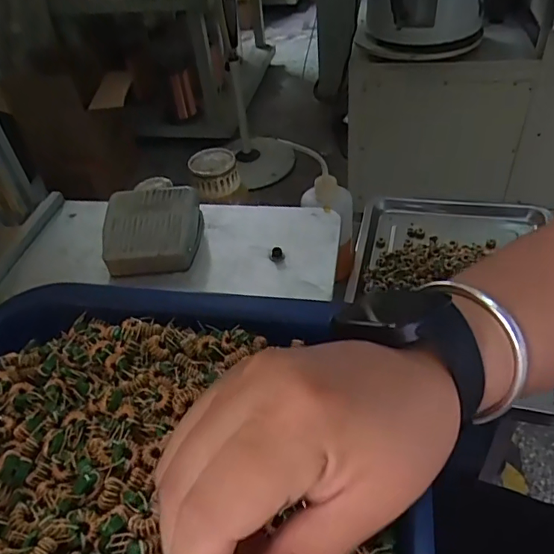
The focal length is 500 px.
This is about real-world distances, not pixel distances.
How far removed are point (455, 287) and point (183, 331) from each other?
179 mm

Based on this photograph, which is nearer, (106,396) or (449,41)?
(106,396)

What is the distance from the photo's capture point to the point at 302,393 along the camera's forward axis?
0.143 meters

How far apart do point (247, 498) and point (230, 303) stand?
20.3 centimetres

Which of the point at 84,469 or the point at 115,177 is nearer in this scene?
the point at 84,469

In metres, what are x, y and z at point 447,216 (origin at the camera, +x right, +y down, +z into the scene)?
(0.289, -0.103, 0.842)

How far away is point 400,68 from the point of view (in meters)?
1.304

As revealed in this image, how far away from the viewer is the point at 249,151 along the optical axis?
85.08 inches

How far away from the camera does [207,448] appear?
0.151 metres

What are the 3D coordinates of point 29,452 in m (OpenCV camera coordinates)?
(-0.132, 0.093, 0.264)

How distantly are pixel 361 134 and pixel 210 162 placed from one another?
0.917 meters

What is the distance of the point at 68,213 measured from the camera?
49.5 centimetres

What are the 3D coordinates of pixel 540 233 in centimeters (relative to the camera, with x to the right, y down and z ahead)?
(14.9, -2.5, 28.1)

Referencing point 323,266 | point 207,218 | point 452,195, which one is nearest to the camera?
point 323,266

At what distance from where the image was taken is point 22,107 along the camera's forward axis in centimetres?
171.9

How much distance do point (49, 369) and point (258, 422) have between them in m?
0.215

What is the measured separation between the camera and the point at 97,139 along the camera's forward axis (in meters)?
1.858

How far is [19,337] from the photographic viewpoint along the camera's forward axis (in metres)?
0.348

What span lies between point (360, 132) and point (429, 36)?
31.3cm

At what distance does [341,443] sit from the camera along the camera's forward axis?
14.4cm

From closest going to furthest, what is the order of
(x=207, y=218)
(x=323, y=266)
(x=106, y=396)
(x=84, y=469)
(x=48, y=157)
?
(x=84, y=469) → (x=106, y=396) → (x=323, y=266) → (x=207, y=218) → (x=48, y=157)

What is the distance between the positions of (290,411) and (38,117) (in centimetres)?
191.8

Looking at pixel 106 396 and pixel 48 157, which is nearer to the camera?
pixel 106 396
